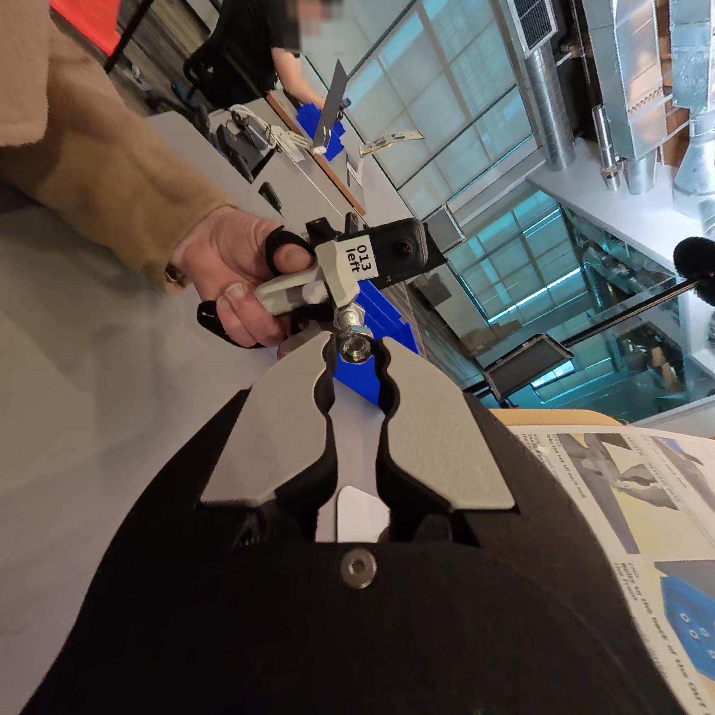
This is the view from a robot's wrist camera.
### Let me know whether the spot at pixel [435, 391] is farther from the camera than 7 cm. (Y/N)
Y

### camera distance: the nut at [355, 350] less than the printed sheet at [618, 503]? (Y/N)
Y

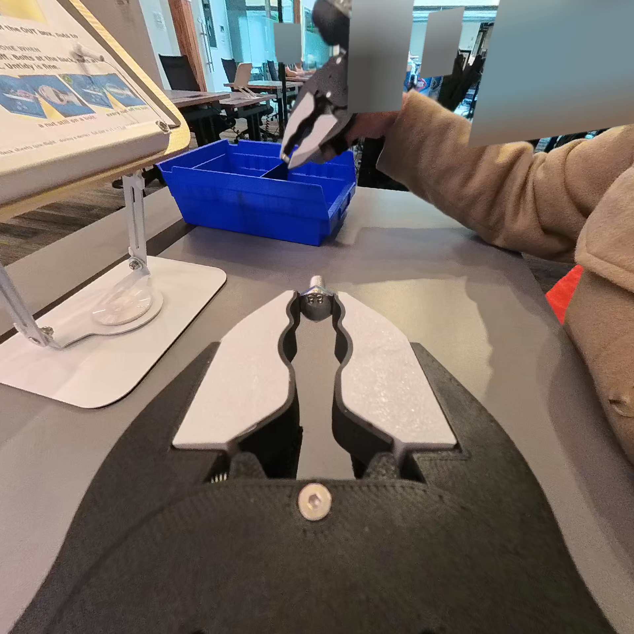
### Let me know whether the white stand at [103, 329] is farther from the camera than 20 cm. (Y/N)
Y

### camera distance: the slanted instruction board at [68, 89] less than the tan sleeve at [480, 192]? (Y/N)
Y

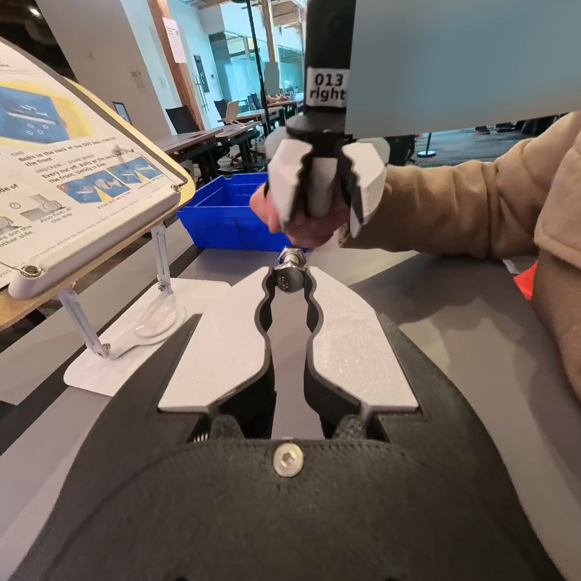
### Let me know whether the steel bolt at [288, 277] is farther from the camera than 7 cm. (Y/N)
Y

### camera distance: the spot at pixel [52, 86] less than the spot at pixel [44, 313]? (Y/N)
Y

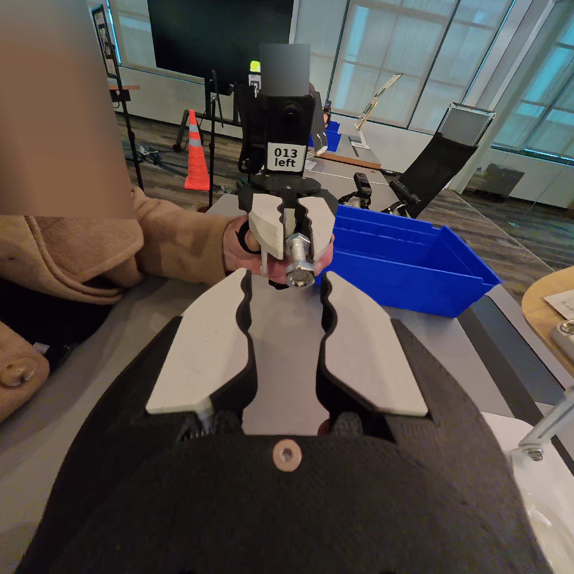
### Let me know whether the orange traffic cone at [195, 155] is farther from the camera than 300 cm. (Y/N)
N

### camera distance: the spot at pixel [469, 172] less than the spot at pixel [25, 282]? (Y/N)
N

